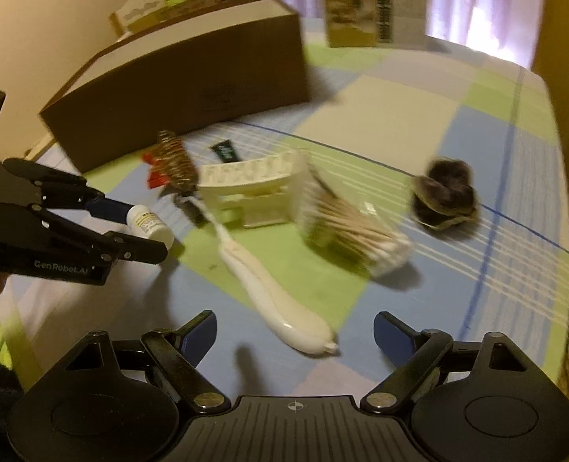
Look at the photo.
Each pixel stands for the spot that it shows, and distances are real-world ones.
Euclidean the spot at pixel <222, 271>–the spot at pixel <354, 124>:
21.3cm.
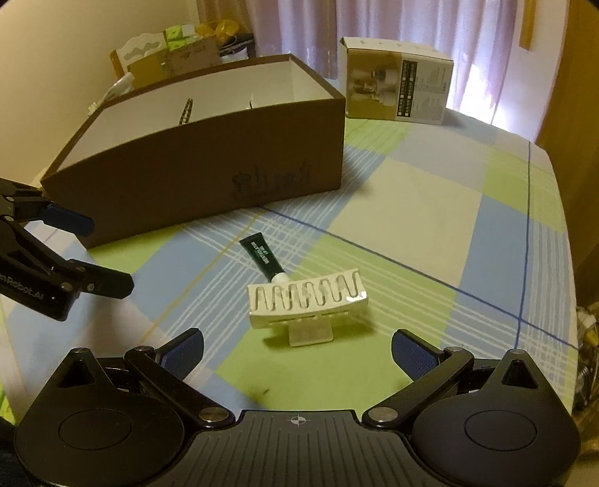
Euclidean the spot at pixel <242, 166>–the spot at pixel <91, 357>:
25.0cm.
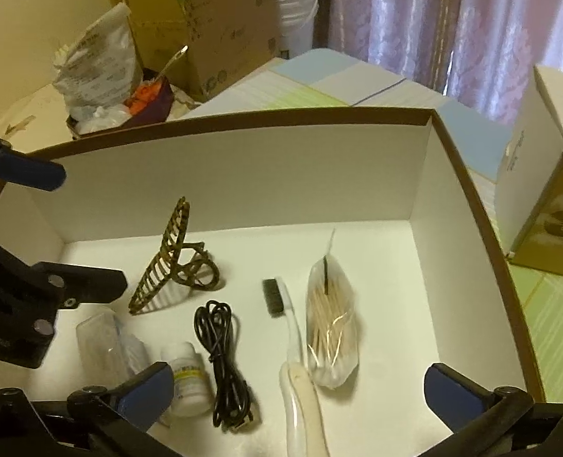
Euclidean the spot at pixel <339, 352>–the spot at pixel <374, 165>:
13.3cm.
